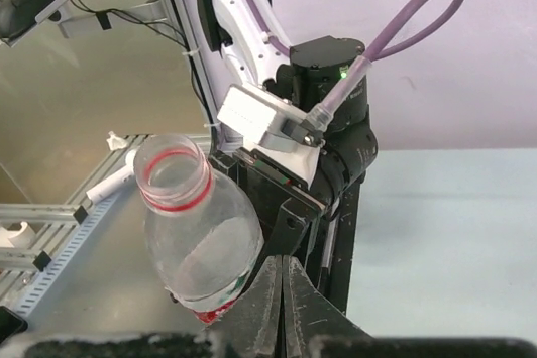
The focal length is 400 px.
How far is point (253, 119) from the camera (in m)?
0.229
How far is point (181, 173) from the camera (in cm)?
17.4
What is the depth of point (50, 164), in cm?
133.6
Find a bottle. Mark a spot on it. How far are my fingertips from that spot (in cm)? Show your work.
Where the fingertips would meet: pixel (282, 262), depth ≈ 14.9 cm
Bottle: pixel (204, 236), depth ≈ 19.7 cm
Forward = object depth - fingertip depth = 19.7 - 14.9 = 4.8 cm
Right of the fingertips ≈ -4.0 cm
Down from the fingertips ≈ -0.8 cm
Total distance = √(forward² + right² + down²) = √(4.8² + (-4.0)² + (-0.8)²) = 6.3 cm
